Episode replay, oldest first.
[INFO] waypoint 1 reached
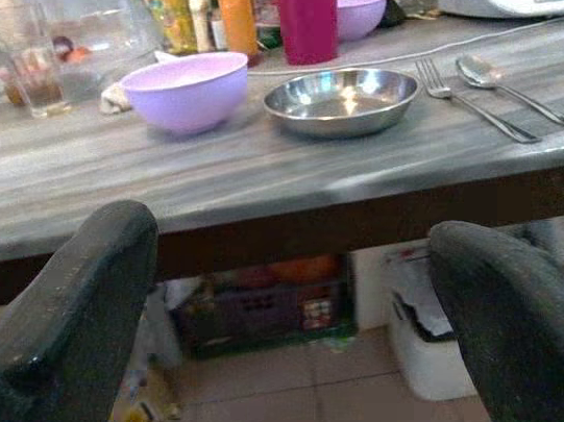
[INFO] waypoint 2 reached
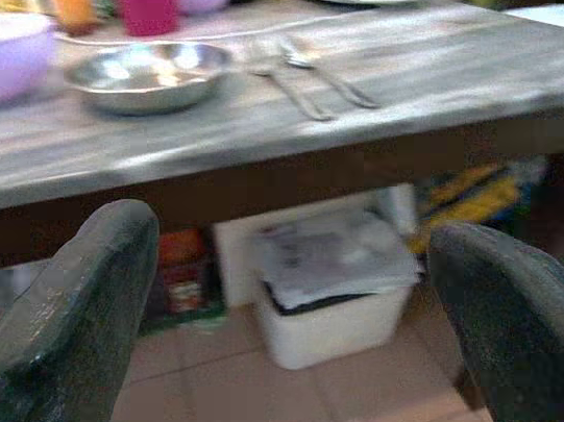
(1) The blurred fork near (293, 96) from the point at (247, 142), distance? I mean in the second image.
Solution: The distance is about 9.7 centimetres.
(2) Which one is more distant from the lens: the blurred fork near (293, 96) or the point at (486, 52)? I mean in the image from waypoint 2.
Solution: The point at (486, 52).
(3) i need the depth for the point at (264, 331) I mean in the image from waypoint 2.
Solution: The point at (264, 331) sits about 100.8 centimetres away.
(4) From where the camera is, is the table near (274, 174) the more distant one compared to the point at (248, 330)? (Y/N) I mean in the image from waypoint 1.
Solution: N
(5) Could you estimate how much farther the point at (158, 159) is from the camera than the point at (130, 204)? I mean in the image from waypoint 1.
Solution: By about 32.4 centimetres.
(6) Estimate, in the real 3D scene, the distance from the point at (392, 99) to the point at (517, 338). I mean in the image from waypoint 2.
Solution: Estimated: 35.0 centimetres.
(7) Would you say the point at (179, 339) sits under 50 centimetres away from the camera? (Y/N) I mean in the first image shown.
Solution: N
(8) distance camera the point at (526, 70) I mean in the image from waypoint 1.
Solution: Somewhere near 50.0 centimetres.
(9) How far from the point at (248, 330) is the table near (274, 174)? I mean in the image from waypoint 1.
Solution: I get 78.5 centimetres.
